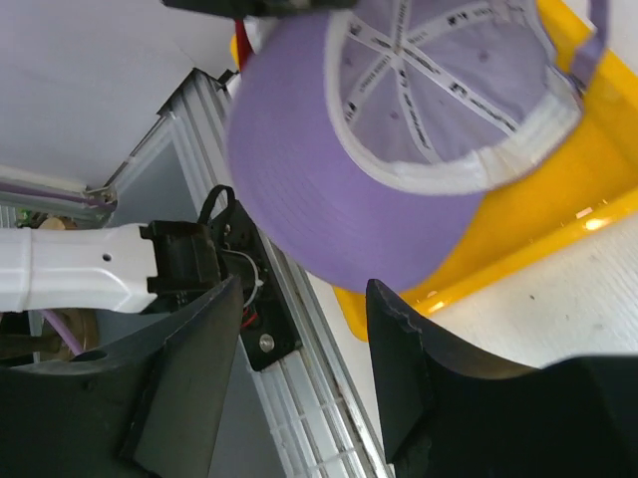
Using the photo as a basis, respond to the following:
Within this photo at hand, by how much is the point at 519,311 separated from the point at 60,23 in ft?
1.820

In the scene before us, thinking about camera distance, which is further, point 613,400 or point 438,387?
point 438,387

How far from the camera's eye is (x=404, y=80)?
10.61 inches

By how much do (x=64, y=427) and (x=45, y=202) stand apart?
2.176ft

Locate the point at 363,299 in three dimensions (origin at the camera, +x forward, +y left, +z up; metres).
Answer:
(0.327, -0.037, -0.045)

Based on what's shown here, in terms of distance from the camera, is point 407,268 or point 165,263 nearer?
point 407,268

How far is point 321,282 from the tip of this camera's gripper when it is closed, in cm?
26.0

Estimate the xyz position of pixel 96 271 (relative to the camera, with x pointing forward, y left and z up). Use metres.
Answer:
(0.287, 0.166, -0.020)

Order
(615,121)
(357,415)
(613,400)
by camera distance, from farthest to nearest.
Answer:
(357,415) > (615,121) > (613,400)

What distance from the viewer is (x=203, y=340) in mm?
102

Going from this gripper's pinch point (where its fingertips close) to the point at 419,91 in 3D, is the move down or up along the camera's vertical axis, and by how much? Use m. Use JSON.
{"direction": "up", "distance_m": 0.125}

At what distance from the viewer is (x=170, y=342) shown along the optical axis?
86 millimetres

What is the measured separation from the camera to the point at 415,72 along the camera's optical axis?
27.3cm

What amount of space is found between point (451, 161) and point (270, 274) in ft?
0.798

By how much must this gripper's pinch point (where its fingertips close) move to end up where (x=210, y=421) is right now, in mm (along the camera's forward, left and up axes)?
(-38, 25, -34)

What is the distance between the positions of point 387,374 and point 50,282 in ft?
0.855

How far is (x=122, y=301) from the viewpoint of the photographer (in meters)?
0.304

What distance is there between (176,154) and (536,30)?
0.469 m

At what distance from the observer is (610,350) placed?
27.1 centimetres

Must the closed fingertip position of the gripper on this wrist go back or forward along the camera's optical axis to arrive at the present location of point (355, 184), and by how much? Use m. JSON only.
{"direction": "forward", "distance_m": 0.076}

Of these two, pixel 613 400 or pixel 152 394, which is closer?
pixel 613 400

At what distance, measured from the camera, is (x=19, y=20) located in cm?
41.4

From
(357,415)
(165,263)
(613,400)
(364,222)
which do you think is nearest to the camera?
(613,400)

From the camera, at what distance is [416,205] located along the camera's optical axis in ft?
0.802

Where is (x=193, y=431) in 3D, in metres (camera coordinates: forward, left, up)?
(0.096, 0.031, -0.046)

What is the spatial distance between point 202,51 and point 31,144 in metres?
0.278

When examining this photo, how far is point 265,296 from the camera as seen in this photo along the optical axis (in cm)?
43.9
